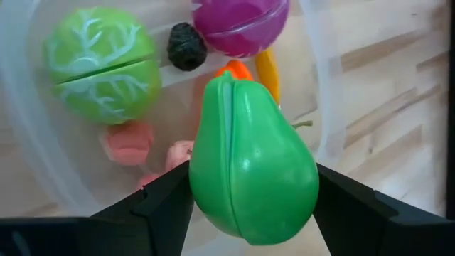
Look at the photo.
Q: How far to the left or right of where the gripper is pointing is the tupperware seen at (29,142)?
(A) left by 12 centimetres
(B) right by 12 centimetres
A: (A)
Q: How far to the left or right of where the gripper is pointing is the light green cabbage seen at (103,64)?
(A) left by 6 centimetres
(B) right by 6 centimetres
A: (A)
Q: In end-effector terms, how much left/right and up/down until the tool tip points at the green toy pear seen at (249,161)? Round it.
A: left by 0 centimetres, up by 2 centimetres
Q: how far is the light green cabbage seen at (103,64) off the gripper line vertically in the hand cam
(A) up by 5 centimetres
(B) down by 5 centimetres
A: (A)
